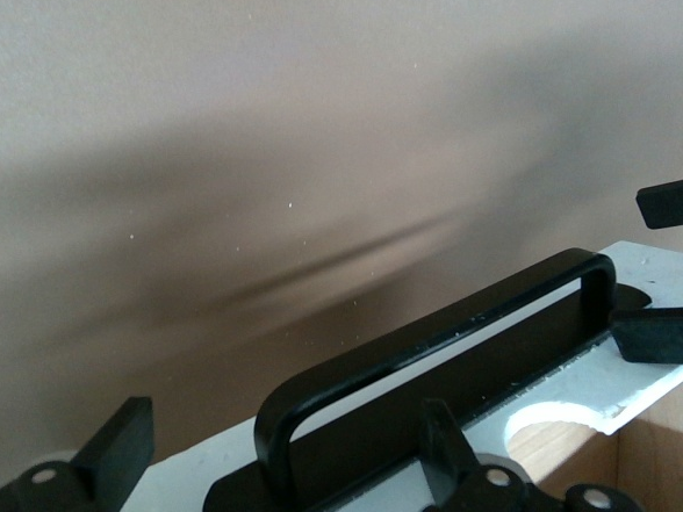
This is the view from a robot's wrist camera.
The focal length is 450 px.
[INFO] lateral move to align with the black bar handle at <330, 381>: right: 1.5 centimeters
